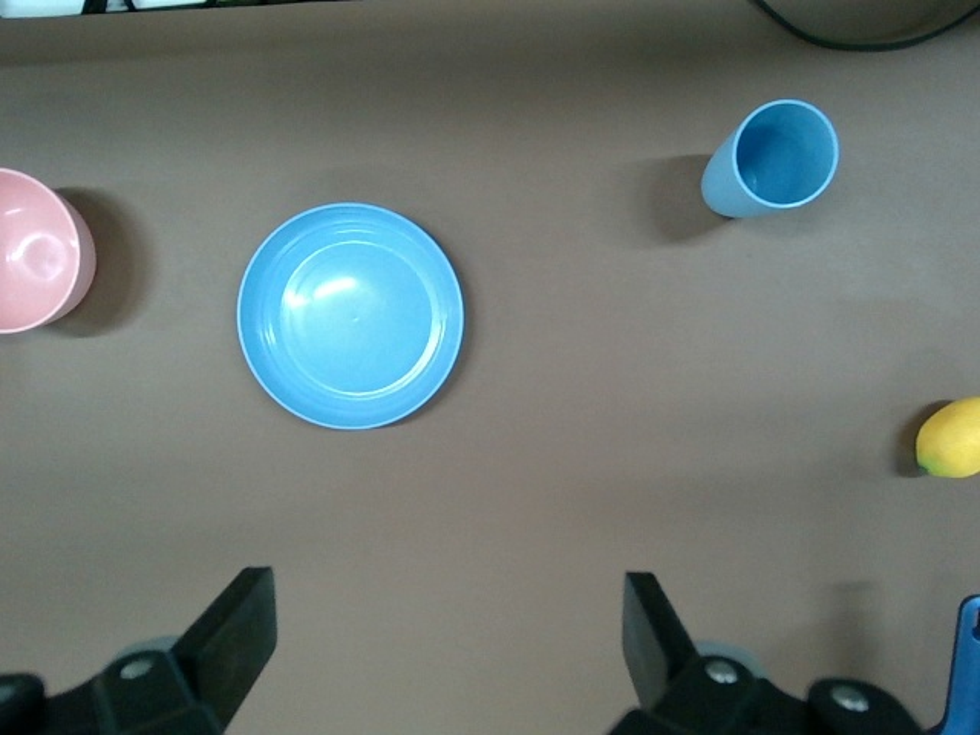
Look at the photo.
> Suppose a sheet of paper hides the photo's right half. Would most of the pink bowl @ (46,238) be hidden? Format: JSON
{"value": "no"}
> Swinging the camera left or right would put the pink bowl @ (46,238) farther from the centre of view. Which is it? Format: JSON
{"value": "right"}
